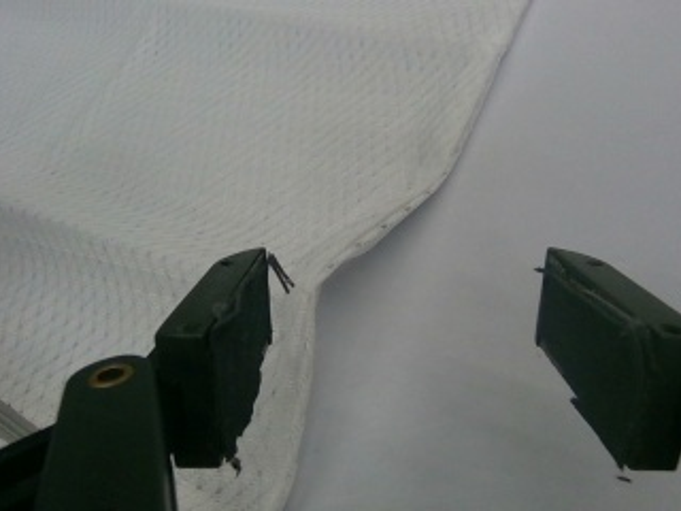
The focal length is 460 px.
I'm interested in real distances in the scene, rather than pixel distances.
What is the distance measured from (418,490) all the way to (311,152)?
0.140 m

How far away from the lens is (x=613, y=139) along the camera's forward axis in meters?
0.176

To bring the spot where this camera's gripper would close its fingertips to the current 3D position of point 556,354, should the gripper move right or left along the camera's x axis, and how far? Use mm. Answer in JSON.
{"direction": "right", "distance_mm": 28}

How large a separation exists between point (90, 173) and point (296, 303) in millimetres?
129

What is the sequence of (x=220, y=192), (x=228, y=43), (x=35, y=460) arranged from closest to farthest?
(x=35, y=460), (x=220, y=192), (x=228, y=43)

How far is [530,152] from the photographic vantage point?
182 mm

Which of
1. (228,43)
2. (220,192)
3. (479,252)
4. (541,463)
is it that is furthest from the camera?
(228,43)

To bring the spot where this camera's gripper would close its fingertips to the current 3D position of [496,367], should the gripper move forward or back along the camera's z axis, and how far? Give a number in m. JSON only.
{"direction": "forward", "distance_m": 0.035}

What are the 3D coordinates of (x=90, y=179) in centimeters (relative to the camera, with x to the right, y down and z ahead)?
(-11.6, -3.5, 22.1)

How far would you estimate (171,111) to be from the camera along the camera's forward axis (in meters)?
0.236

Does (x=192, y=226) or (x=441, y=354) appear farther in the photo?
(x=192, y=226)

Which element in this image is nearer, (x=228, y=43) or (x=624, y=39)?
(x=624, y=39)

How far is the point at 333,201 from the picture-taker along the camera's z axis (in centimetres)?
19.0

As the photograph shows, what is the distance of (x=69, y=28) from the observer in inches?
11.29

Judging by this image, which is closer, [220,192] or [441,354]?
[441,354]

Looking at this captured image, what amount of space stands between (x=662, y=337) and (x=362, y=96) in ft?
0.577

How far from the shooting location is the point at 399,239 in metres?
0.176

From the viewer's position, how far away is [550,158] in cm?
17.9

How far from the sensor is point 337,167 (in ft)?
0.652

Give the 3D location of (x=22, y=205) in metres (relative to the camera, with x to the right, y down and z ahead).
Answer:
(-0.140, -0.022, 0.210)

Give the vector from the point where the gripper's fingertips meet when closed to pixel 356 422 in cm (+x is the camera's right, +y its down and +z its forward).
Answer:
(-1.0, 4.6, 3.4)

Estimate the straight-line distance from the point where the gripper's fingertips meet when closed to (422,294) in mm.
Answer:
54

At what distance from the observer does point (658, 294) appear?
0.147 m

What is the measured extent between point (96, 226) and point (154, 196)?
2.6 centimetres

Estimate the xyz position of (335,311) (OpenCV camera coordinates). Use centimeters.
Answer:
(-0.2, 2.0, 16.6)

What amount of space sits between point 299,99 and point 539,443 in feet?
0.578

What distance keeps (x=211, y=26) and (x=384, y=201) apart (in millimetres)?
157
